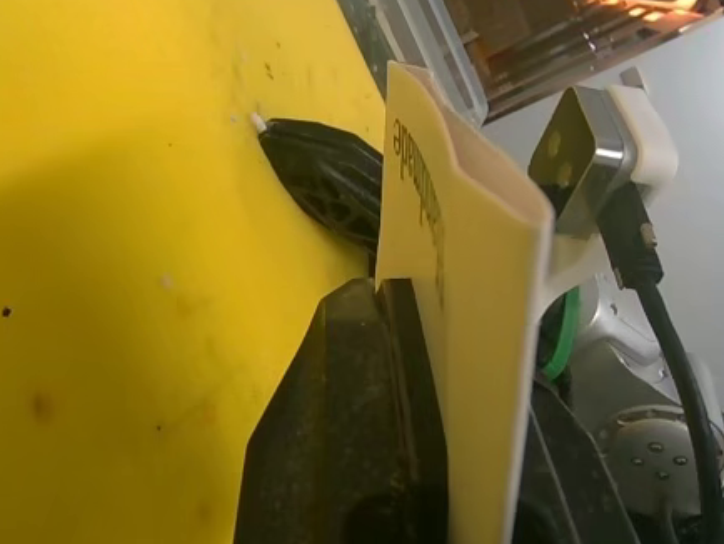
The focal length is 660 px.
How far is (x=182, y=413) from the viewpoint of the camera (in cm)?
13.4

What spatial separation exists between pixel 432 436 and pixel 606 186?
0.160 m

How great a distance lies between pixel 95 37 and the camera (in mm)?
154

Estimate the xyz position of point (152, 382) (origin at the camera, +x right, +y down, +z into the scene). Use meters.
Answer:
(-0.041, 0.022, 0.129)

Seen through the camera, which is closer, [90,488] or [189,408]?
[90,488]

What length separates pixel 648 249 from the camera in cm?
18.6

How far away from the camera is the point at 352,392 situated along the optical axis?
6.5cm

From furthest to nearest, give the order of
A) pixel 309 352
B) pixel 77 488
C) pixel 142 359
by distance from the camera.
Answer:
pixel 142 359 > pixel 77 488 > pixel 309 352

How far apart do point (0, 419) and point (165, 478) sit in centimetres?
3.5

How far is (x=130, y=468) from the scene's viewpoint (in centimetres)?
11.6

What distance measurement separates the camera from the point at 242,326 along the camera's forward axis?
6.53 inches

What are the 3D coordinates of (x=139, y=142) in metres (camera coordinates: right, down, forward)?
(-0.053, -0.031, 0.154)

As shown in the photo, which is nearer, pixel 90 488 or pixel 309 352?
pixel 309 352

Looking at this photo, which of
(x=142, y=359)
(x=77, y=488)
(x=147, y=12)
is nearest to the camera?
(x=77, y=488)

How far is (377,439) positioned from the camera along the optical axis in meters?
0.061

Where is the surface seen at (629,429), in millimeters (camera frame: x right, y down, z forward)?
(112, 66, 280)

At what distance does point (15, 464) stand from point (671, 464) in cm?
26.1

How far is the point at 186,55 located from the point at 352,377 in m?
0.155

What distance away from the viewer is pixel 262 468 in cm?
6.2

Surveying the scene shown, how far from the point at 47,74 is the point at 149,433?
0.252 feet

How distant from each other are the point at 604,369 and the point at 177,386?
7.61 inches

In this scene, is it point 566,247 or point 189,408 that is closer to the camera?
point 189,408

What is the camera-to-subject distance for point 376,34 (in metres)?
0.399
